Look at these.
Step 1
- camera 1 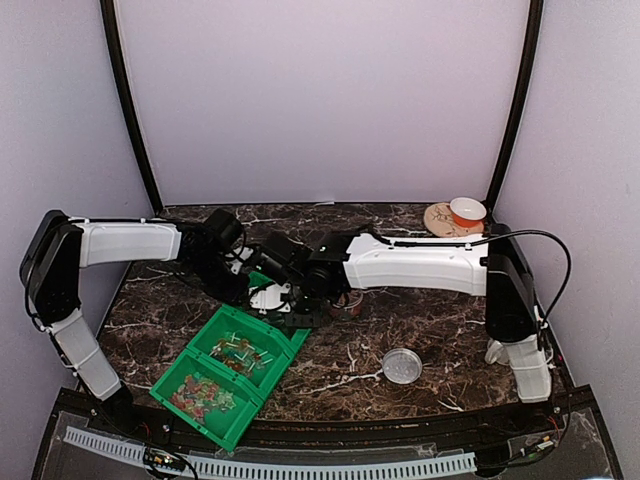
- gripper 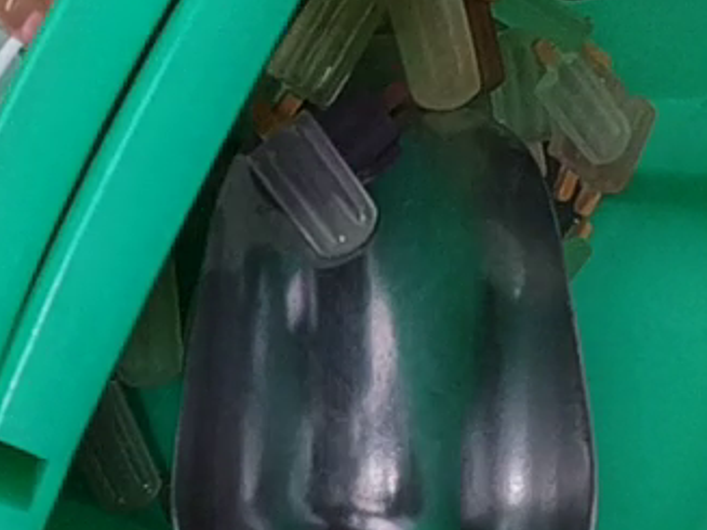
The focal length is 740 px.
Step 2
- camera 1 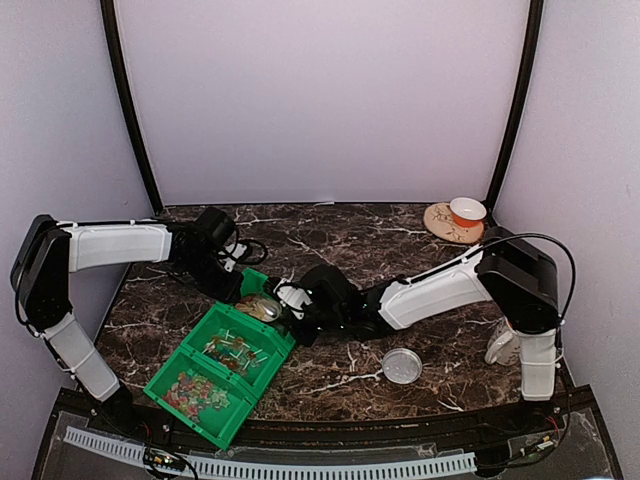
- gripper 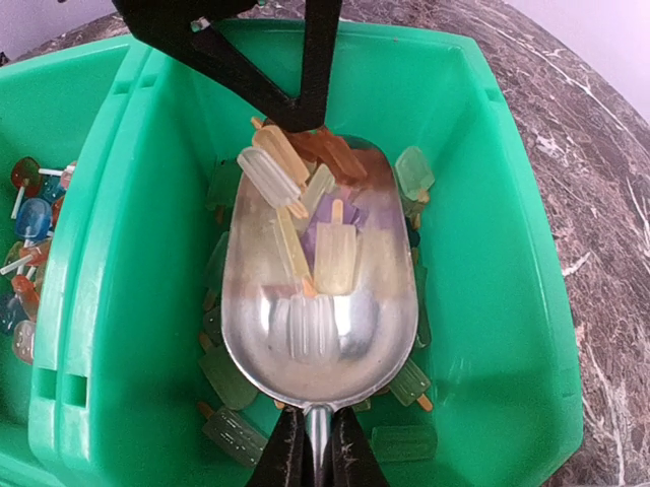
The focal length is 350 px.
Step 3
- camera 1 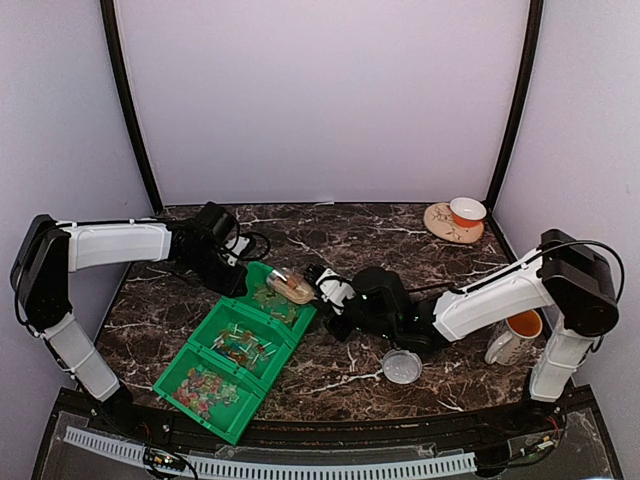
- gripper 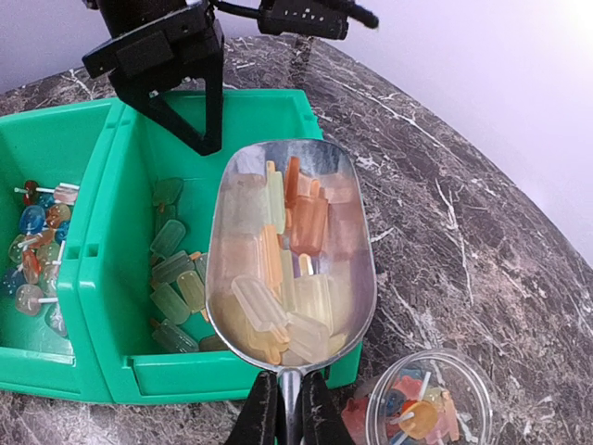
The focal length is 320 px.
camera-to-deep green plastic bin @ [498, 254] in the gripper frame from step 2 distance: 9.5 centimeters
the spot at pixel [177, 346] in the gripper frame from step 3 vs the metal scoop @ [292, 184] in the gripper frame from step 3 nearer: the metal scoop @ [292, 184] in the gripper frame from step 3
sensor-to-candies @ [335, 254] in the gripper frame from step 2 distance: 10.8 centimeters
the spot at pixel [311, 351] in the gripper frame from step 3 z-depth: 9.0 centimeters
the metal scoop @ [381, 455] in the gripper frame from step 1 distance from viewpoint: 9.5 centimeters
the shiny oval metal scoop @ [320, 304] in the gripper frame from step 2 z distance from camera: 9.8 centimeters
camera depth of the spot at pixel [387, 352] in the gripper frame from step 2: 9.2 centimeters
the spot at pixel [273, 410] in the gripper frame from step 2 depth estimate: 12.5 centimeters
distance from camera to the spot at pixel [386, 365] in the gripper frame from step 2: 9.0 centimeters
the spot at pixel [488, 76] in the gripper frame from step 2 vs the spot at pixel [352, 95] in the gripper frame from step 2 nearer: the spot at pixel [488, 76] in the gripper frame from step 2
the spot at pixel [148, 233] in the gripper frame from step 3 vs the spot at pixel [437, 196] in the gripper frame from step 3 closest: the spot at pixel [148, 233] in the gripper frame from step 3
